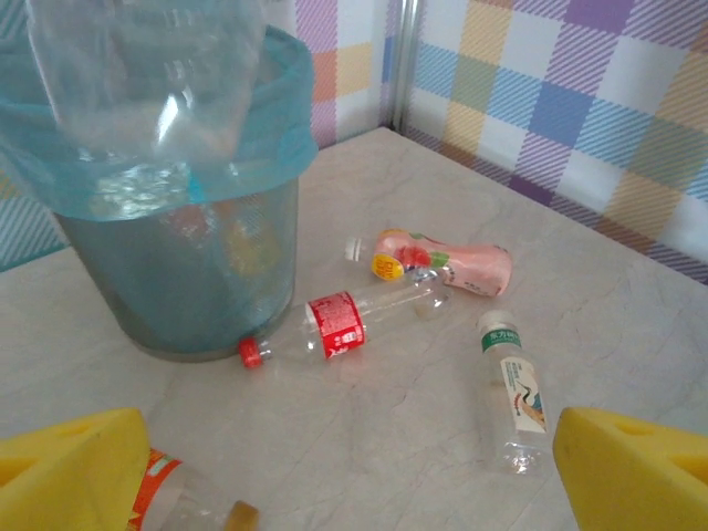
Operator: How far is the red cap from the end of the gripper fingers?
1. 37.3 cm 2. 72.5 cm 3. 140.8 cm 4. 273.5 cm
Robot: 1
